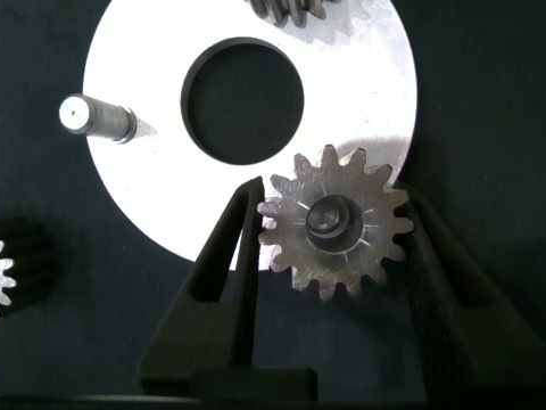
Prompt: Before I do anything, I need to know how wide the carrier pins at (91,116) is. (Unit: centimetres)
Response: 1.3 cm

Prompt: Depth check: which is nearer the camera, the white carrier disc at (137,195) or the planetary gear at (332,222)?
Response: the planetary gear

